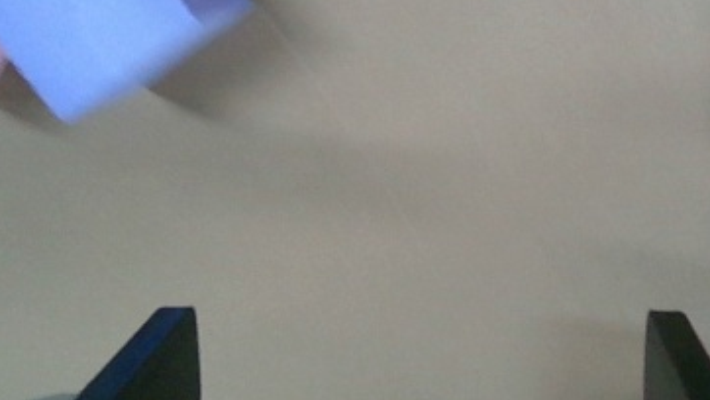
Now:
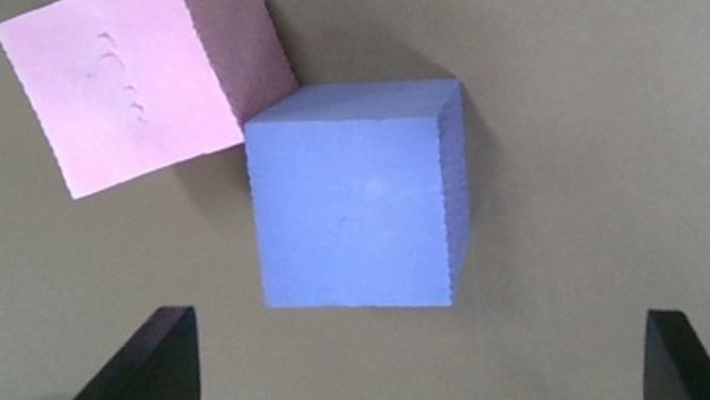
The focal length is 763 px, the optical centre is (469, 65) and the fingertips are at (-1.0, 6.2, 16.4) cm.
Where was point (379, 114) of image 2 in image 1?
out of view
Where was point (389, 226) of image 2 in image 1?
out of view
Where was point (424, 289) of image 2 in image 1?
[164, 17]
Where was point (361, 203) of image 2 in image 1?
out of view
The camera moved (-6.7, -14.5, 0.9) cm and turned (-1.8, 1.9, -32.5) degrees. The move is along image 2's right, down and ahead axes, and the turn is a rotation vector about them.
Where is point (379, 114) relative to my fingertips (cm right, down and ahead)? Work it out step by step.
Same point in image 1: out of view, so can't triangulate
Estimated depth ≈ 23.4 cm
Right of the camera = (x − centre x) × depth / focal length = (379 − 469) × 23.4 / 763 = -2.8 cm
Down from the camera = (y − centre y) × depth / focal length = (114 − 65) × 23.4 / 763 = 1.5 cm
From the fingertips = (right, down, depth) − fingertips = (-2.8, 1.5, 23.4) − (-1.0, 6.2, 16.4) = (-1.8, -4.7, 7.0) cm
Between the fingers? no
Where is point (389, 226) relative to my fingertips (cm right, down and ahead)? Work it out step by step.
Same point in image 1: out of view, so can't triangulate
Estimated depth ≈ 23.1 cm
Right of the camera = (x − centre x) × depth / focal length = (389 − 469) × 23.1 / 763 = -2.4 cm
Down from the camera = (y − centre y) × depth / focal length = (226 − 65) × 23.1 / 763 = 4.9 cm
From the fingertips = (right, down, depth) − fingertips = (-2.4, 4.9, 23.1) − (-1.0, 6.2, 16.4) = (-1.4, -1.3, 6.7) cm
Between the fingers? no
